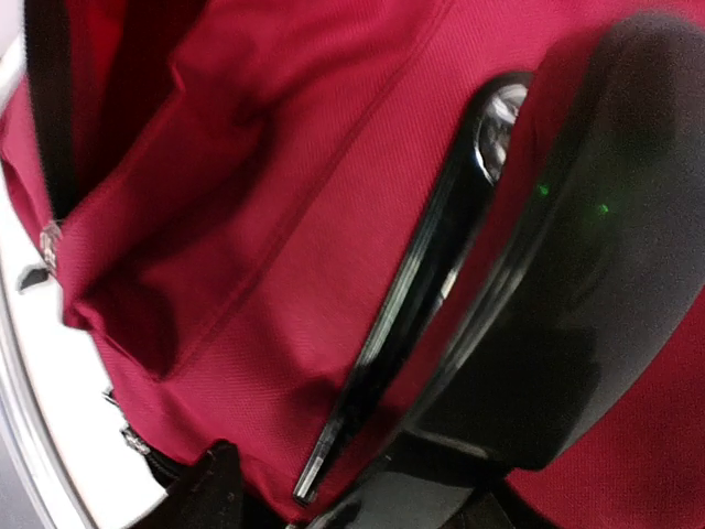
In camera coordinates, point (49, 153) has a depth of 0.078m.
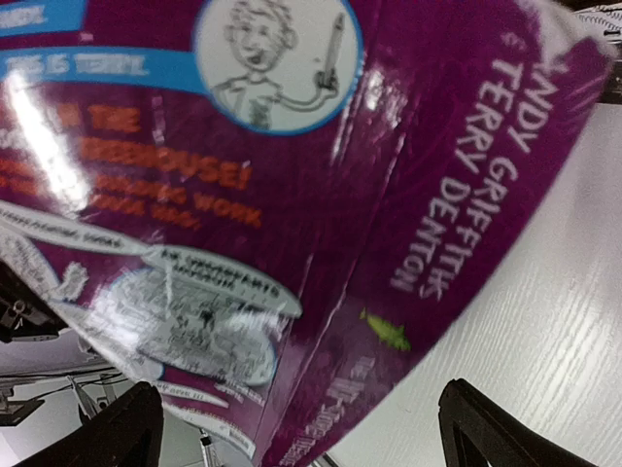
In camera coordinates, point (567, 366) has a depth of 0.132m.
